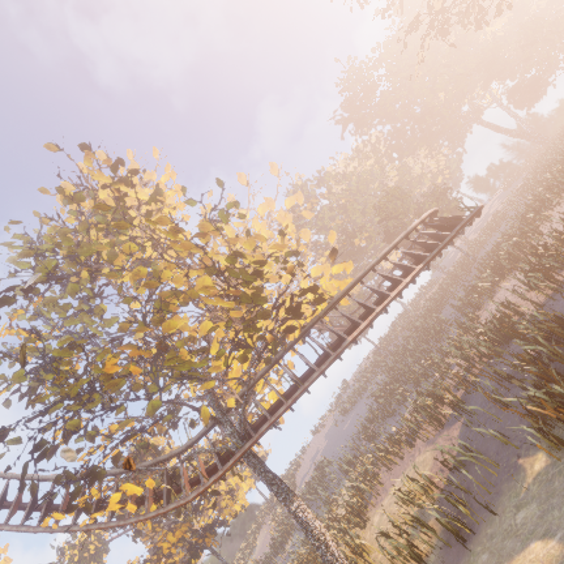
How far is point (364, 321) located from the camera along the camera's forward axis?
1750 cm

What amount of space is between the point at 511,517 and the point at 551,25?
6559cm

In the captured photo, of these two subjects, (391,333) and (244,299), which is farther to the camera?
(391,333)

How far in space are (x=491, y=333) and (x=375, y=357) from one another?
4124 centimetres

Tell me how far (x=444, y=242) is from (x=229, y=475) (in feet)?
84.8

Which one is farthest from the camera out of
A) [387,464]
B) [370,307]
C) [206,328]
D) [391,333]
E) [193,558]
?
[391,333]

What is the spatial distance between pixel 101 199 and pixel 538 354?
712 inches

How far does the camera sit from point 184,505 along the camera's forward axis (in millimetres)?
16329

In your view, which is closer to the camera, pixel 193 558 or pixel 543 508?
pixel 543 508

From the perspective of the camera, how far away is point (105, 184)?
18147mm

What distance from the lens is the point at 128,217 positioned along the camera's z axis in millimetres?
19581

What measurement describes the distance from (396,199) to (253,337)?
114ft

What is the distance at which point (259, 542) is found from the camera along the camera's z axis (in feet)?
179

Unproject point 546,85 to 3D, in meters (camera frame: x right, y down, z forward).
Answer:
(33.64, -25.67, 58.22)

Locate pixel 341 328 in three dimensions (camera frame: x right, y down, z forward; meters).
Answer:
(5.14, 4.18, 39.82)

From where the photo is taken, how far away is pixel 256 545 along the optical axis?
181ft

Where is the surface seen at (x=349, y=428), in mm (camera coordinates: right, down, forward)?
(6993, 16136, 48237)

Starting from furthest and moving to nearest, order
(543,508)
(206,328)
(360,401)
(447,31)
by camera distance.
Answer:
1. (360,401)
2. (447,31)
3. (206,328)
4. (543,508)

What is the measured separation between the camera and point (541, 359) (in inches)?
577

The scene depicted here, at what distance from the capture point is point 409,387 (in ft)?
117

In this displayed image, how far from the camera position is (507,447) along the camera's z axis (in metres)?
13.2

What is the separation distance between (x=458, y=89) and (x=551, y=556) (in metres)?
66.0

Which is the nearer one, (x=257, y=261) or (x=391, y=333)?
(x=257, y=261)
